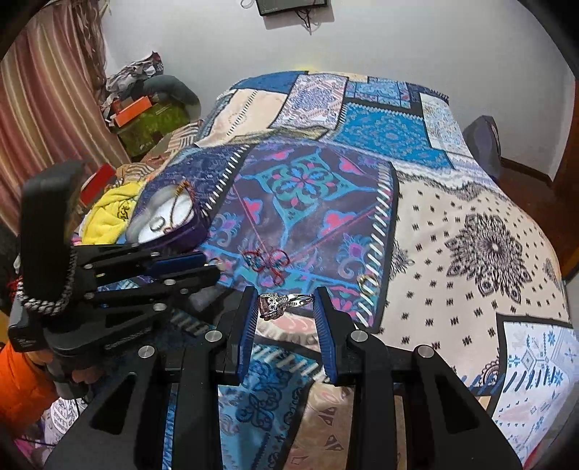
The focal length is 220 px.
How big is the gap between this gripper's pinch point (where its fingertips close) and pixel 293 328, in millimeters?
49

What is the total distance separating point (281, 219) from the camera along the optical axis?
0.228 m

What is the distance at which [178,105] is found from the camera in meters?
1.371

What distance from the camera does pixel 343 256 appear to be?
20.0 cm

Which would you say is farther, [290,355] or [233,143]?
[233,143]

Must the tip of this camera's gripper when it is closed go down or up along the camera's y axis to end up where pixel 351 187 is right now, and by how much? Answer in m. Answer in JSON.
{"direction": "up", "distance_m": 0.090}

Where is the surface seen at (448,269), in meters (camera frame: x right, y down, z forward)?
(0.138, 0.025, 0.146)

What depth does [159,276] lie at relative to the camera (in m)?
0.161

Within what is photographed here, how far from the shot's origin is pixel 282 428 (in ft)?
0.378

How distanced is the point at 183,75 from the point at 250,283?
181.1 cm

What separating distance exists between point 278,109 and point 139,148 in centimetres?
138.6

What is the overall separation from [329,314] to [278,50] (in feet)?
4.903

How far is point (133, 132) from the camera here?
1223 millimetres

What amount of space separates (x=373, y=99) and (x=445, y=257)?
52.9 cm

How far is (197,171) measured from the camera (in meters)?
0.302

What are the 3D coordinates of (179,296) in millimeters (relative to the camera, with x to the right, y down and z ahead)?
(-71, 40, 141)

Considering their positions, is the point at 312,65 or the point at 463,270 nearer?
the point at 463,270

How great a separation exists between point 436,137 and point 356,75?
0.365 m

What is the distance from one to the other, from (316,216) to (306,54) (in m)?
1.329

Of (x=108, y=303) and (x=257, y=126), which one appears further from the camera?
(x=257, y=126)

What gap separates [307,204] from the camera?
0.732 ft

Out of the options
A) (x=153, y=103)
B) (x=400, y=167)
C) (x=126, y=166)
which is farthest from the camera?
(x=153, y=103)

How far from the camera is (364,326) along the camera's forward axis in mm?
158

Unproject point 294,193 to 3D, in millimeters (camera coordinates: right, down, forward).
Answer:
(13, -48, 232)

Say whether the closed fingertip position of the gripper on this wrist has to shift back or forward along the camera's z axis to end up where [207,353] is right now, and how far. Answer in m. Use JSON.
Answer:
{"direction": "back", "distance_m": 0.062}

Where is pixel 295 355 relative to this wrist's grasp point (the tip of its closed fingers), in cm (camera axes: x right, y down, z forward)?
(0.9, 4.9, 1.9)

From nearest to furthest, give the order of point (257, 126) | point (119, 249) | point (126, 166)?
1. point (119, 249)
2. point (257, 126)
3. point (126, 166)
